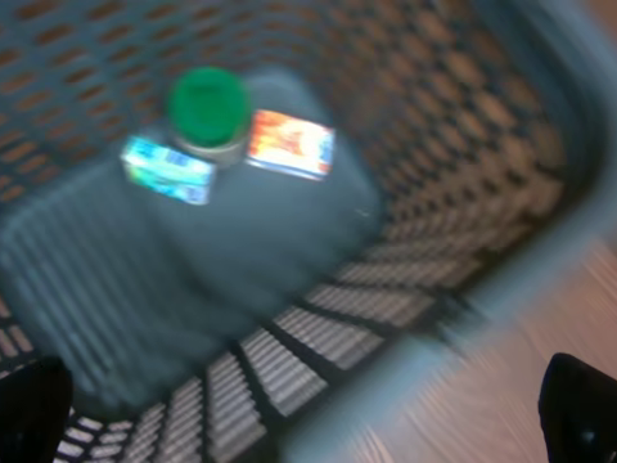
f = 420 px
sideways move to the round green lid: left 0.073 metres
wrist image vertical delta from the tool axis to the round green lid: up 0.020 metres
